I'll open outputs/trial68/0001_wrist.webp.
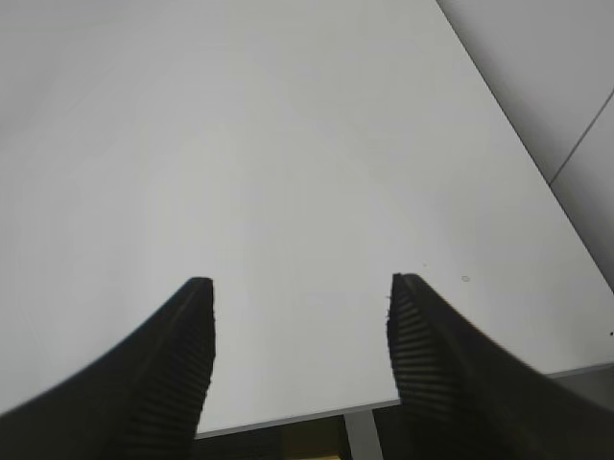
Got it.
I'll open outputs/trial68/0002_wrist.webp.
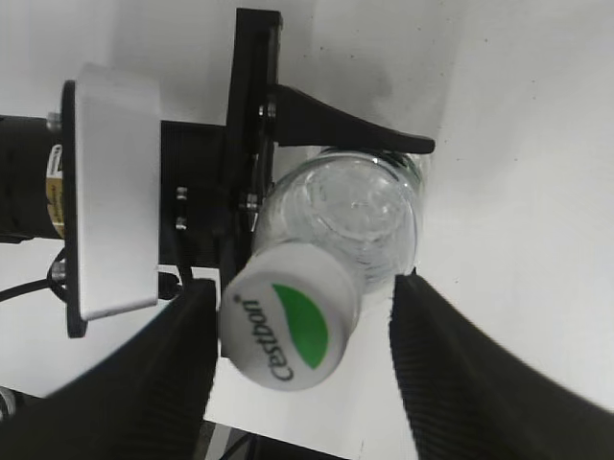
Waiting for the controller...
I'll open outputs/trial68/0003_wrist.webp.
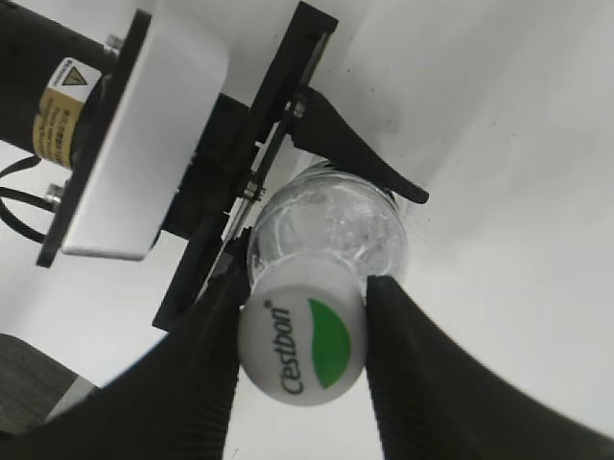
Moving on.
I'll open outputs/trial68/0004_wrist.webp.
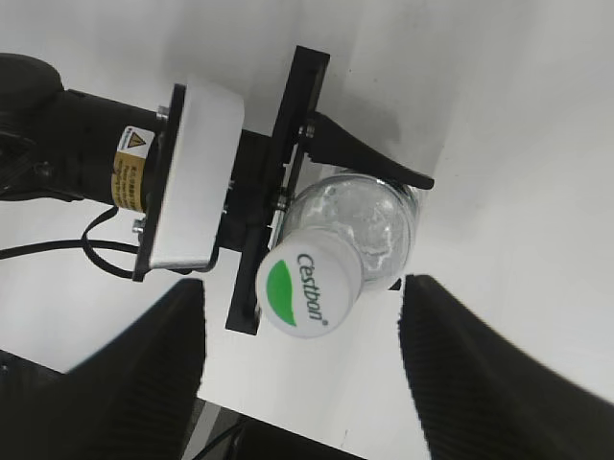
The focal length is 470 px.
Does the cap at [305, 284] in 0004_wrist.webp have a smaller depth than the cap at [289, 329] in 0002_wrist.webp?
nope
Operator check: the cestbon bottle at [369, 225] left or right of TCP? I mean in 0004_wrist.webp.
right
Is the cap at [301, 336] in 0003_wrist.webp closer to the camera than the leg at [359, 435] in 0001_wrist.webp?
yep
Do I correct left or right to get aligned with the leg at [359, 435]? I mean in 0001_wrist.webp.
right
